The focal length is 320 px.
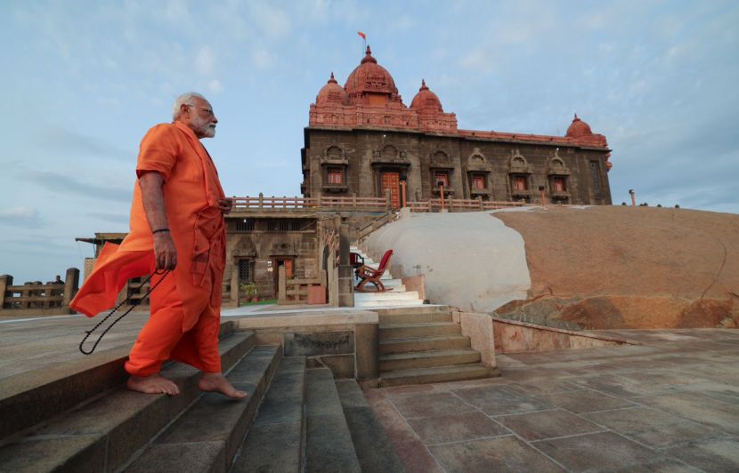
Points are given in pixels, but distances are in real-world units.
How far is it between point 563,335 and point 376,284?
377 cm

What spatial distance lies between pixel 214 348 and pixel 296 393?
2.70 feet

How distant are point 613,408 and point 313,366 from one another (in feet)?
9.30

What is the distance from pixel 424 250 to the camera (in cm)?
905

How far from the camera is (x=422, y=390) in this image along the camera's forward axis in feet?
11.3

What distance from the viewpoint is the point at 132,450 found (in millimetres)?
1258

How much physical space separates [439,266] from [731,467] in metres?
6.85

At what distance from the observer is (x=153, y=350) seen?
63.5 inches

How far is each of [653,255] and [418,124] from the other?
57.5ft

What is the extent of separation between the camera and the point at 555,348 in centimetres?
607

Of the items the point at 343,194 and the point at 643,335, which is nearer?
the point at 643,335

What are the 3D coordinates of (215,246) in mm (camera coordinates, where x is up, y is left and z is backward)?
(-62, 927, -1960)

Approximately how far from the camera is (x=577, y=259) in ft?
30.0

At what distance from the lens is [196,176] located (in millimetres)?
1898

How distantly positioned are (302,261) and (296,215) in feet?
8.07

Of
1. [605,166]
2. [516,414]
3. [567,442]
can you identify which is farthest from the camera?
[605,166]

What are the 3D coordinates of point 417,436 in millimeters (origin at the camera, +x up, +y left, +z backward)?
(-1477, -350, -2391)

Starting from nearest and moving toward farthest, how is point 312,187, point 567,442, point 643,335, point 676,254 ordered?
point 567,442 < point 643,335 < point 676,254 < point 312,187

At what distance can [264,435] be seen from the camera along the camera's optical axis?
70.1 inches

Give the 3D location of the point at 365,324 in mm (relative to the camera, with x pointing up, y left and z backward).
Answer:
(-1019, 47, -3775)

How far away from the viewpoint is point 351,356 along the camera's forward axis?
12.1 feet

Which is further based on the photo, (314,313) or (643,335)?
(643,335)

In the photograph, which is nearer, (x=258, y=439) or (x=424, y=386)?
(x=258, y=439)
